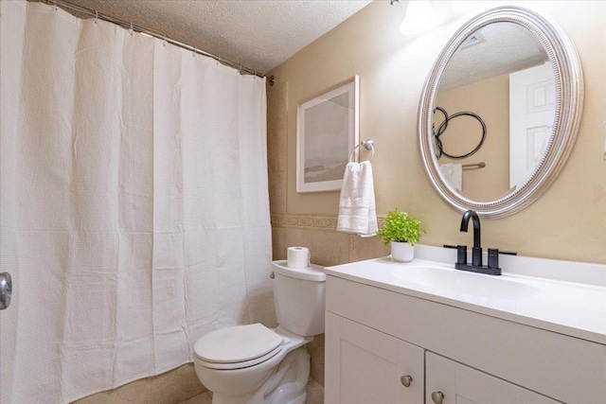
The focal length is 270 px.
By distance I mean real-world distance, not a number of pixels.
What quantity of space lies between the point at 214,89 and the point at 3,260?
133 centimetres

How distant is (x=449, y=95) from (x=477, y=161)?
0.31 metres

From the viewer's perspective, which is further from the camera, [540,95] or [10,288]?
[540,95]

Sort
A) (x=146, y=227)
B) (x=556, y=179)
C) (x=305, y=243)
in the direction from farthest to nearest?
(x=305, y=243)
(x=146, y=227)
(x=556, y=179)

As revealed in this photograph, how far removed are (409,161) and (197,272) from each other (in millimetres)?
1326

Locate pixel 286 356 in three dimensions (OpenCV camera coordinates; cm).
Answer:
(-9, 86, 150)

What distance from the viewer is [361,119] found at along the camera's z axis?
58.4 inches

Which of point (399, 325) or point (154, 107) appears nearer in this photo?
point (399, 325)

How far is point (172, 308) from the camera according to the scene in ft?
4.97

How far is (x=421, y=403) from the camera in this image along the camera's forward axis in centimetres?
73

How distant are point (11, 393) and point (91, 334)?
0.29 metres

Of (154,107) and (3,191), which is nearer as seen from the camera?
(3,191)

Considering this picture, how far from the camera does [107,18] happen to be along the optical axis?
1419mm

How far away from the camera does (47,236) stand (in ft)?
3.96

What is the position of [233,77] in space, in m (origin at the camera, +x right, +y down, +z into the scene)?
(-0.47, -0.85, 1.85)

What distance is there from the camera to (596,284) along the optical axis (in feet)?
2.61

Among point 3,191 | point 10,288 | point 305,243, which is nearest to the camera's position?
point 10,288

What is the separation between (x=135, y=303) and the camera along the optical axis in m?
1.40

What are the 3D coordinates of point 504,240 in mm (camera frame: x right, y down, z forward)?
(725, 140, 977)

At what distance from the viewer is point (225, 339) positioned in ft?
4.38

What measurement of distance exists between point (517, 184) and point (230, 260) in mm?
1530

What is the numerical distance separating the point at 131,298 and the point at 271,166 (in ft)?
4.19

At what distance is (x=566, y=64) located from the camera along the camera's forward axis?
86 cm
